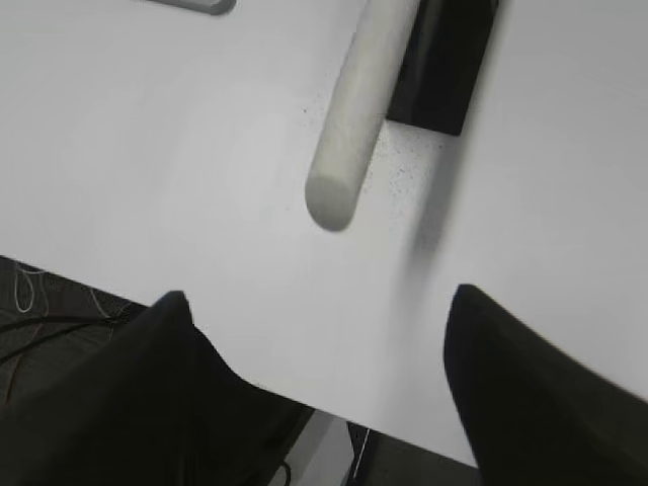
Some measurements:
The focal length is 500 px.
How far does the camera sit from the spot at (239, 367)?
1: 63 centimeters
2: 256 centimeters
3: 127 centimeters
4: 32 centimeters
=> 4: 32 centimeters
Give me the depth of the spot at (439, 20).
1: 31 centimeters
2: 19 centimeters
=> 1: 31 centimeters
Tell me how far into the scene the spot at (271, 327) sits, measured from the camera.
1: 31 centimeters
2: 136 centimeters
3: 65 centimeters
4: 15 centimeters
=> 1: 31 centimeters
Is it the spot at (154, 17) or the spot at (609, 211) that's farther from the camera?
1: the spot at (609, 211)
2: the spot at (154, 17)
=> 2: the spot at (154, 17)
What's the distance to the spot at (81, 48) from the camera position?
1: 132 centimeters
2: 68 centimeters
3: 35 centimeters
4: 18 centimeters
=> 3: 35 centimeters
